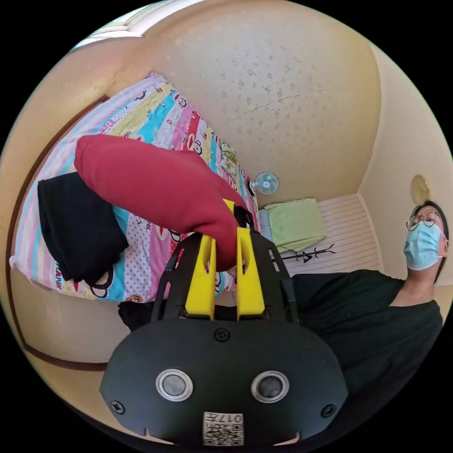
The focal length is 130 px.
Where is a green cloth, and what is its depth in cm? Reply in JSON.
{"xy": [295, 222], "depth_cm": 217.2}
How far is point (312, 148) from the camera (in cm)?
125.6
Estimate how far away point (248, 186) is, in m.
1.671
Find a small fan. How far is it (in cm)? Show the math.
Location: (265, 182)
Endpoints: (264, 171), (264, 194)
Apparent span = 194 − 171 = 23 px
Actual span ≈ 28.6 cm
Depth = focal length × actual span ÷ apparent span = 130 × 28.6 ÷ 23 = 161.7 cm
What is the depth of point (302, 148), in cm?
128.8
